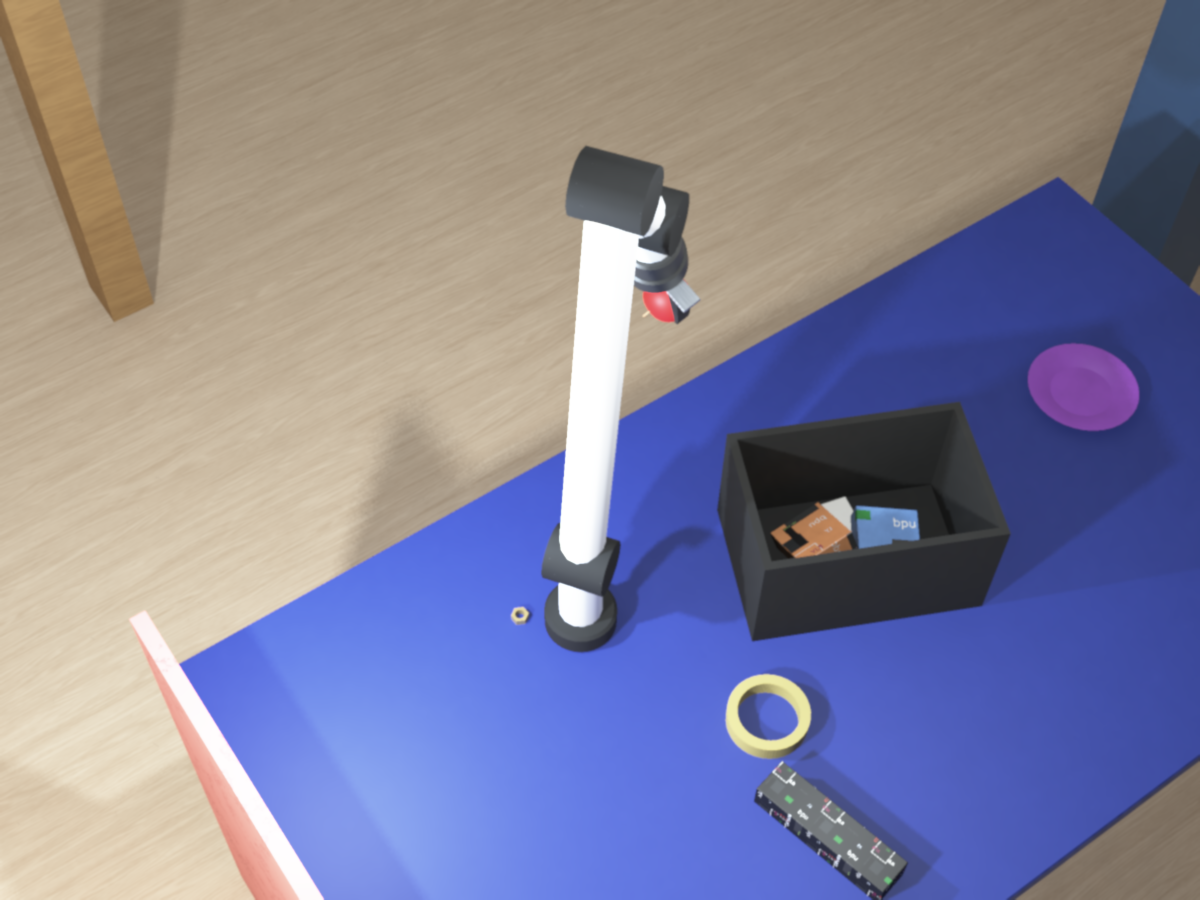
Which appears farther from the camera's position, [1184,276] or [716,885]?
[1184,276]

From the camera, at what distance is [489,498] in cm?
218.4

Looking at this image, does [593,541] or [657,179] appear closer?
[657,179]

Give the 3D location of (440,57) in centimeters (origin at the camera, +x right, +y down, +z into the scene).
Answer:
(-35.6, -87.6, 368.9)

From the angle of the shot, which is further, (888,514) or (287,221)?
(287,221)

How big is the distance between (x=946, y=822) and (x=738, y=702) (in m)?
0.278

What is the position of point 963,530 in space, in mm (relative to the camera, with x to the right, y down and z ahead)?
(461, 102, 2096)

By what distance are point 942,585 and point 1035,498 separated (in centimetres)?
24.8

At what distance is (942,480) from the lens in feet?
7.061

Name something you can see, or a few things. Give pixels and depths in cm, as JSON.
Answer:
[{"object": "plate", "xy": [1083, 387], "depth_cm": 230.1}]

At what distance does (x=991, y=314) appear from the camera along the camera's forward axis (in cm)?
238.2

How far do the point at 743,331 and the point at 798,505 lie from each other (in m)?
1.100

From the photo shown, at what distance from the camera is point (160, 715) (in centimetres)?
273.8

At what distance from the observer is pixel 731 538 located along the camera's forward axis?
6.905ft

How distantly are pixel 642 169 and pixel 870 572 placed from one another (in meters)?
0.659

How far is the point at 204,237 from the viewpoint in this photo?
3.363 meters

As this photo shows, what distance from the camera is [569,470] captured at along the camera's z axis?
1.828 m

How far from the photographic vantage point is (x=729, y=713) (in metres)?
1.979
